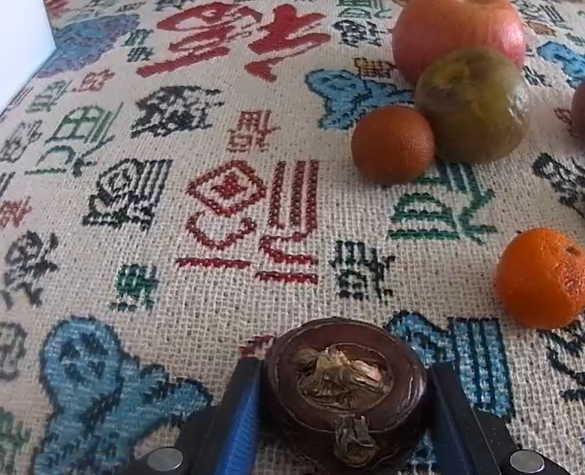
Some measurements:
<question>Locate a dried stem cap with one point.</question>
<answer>(346, 399)</answer>
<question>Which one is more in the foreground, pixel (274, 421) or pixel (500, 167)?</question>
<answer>Pixel (274, 421)</answer>
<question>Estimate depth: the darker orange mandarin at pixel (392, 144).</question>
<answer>Roughly 164mm</answer>
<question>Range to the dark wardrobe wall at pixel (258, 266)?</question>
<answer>Not in the image</answer>
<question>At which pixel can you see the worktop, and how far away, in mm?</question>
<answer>(198, 225), 170mm</answer>
